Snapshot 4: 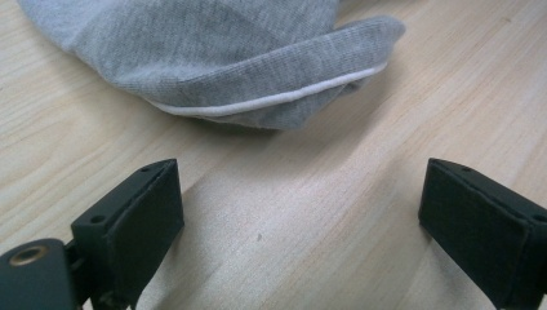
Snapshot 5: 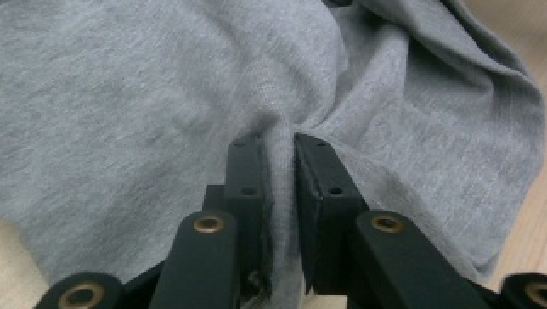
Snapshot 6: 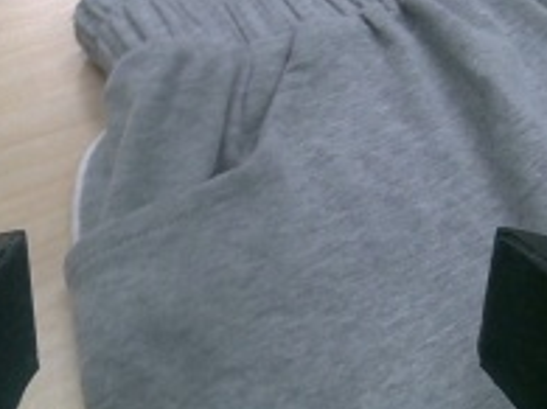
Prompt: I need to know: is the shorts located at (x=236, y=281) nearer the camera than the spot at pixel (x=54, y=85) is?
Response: yes

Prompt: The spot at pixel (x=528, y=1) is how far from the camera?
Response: 22.6 cm

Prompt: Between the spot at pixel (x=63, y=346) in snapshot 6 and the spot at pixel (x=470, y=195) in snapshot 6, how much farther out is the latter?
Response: 3.2 cm

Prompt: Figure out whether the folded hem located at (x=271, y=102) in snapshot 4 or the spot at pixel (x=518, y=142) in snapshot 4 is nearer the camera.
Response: the folded hem located at (x=271, y=102) in snapshot 4

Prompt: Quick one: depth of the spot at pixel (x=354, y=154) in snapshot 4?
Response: 11.3 cm

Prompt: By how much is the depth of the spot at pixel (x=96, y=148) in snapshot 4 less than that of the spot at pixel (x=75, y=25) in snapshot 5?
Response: 4.0 cm

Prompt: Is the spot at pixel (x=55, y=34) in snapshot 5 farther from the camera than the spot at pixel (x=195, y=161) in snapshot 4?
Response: yes

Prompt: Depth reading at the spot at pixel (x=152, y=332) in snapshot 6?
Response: 14.7 cm

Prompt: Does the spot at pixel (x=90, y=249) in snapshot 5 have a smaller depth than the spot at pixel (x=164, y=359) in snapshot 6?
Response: yes

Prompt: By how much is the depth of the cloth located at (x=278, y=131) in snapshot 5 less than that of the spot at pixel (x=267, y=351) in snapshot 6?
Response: 3.3 cm

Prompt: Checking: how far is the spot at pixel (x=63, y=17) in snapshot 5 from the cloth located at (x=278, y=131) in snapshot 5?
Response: 11.5 cm

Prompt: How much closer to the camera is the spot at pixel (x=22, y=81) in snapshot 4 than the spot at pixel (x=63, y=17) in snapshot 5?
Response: 2.4 cm

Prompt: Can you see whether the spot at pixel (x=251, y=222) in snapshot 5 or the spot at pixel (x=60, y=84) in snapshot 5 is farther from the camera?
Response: the spot at pixel (x=60, y=84) in snapshot 5

